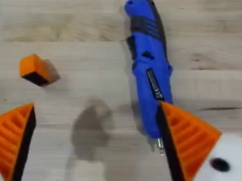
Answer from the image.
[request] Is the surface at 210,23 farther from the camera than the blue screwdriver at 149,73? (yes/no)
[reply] yes
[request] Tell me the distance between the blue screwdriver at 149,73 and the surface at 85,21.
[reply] 13.8 centimetres
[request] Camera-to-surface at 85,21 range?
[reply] 40.5 centimetres
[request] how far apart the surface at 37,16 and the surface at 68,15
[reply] 5.1 centimetres
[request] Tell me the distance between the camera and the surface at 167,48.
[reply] 40.5 centimetres
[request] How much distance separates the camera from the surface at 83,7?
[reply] 40.8 centimetres
